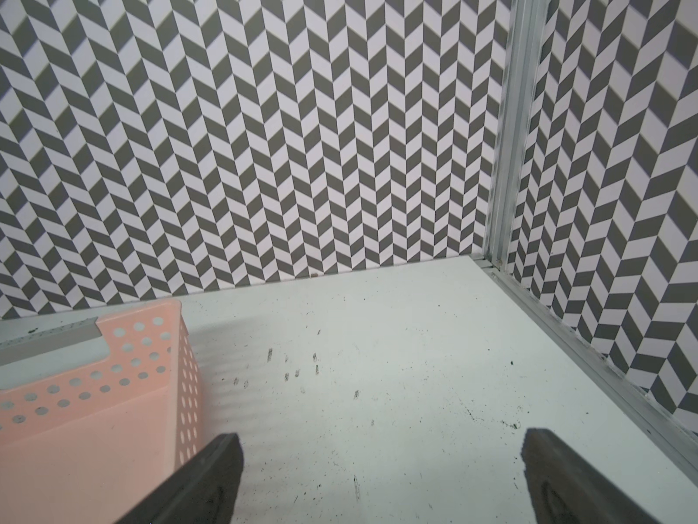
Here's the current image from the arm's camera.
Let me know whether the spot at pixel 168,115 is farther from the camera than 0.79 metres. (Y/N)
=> N
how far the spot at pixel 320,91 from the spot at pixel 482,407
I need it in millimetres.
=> about 383 millimetres
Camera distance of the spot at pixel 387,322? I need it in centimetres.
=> about 36.6 centimetres
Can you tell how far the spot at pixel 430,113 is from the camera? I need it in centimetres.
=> about 41.0 centimetres
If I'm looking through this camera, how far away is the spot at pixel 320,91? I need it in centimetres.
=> about 38.5 centimetres
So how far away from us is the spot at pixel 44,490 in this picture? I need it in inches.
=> about 8.7 inches
